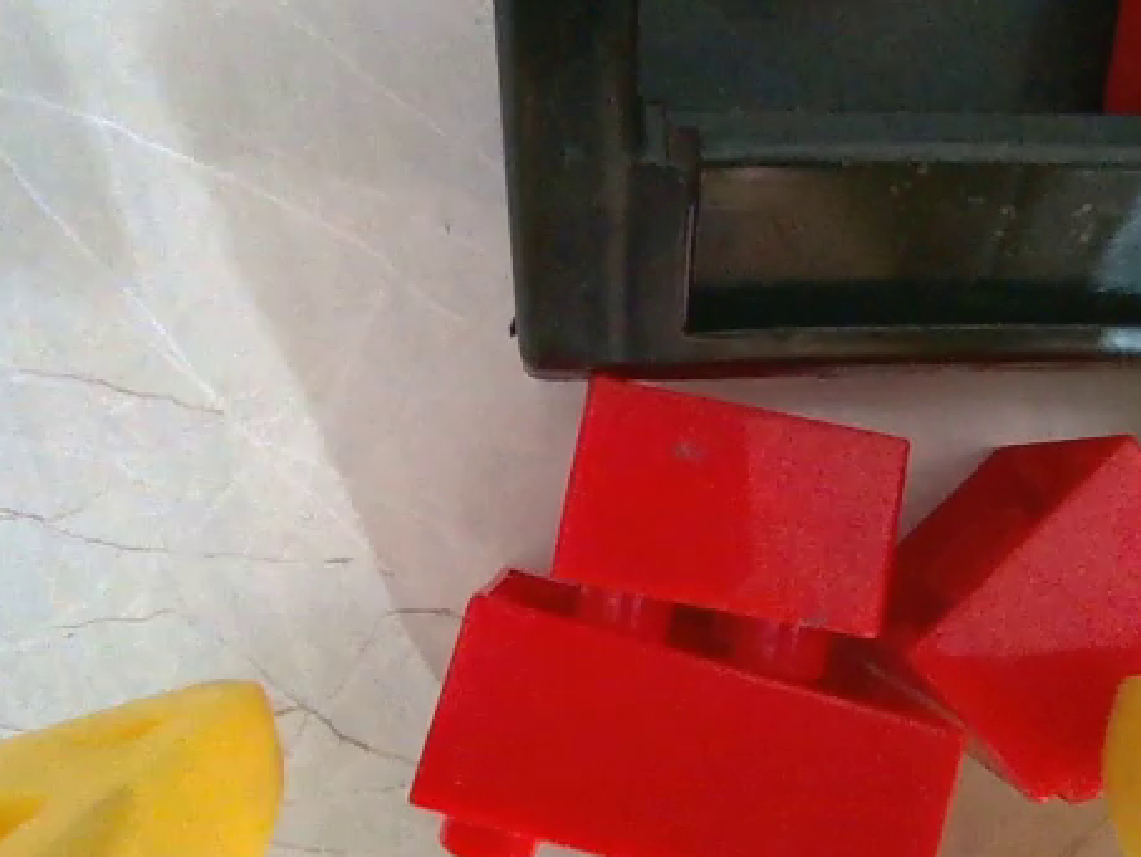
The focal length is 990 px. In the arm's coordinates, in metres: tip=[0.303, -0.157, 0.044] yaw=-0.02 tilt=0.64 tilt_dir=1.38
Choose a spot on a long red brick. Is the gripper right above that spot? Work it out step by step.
Long red brick: pixel (684, 762)
Going straight down, the gripper lands at: (690, 733)
Error right in the image ≈ -0.001 m
Error up in the image ≈ -0.001 m
Image right, in the arm's axes = (cos(yaw), sin(yaw)) = (cos(-0.02), sin(-0.02)) = (1.000, -0.020)
Image up, in the arm's axes = (-sin(yaw), cos(yaw)) = (0.020, 1.000)
Move = error right × image right + error up × image up = -0.001 × (1.000, -0.020) + (-0.001) × (0.020, 1.000) = (-0.001, -0.001) m
New position = tip + move = (0.303, -0.157) + (-0.001, -0.001) = (0.302, -0.158) m
Distance to move = √((-0.001)² + (-0.001)²) = 0.001 m
Lined up (within 0.02 m)? 0.001 < 0.02, so yes
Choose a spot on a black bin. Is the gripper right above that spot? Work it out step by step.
Black bin: pixel (574, 56)
Going straight down, the gripper lands at: (690, 733)
Error right in the image ≈ -0.012 m
Error up in the image ≈ 0.056 m
Image right, in the arm's axes = (cos(yaw), sin(yaw)) = (cos(-0.02), sin(-0.02)) = (1.000, -0.020)
Image up, in the arm's axes = (-sin(yaw), cos(yaw)) = (0.020, 1.000)
Move = error right × image right + error up × image up = -0.012 × (1.000, -0.020) + 0.056 × (0.020, 1.000) = (-0.011, 0.056) m
New position = tip + move = (0.303, -0.157) + (-0.011, 0.056) = (0.292, -0.101) m
Distance to move = √((-0.011)² + 0.056²) = 0.057 m
Lined up (within 0.02 m)? 0.057 ≥ 0.02, so no
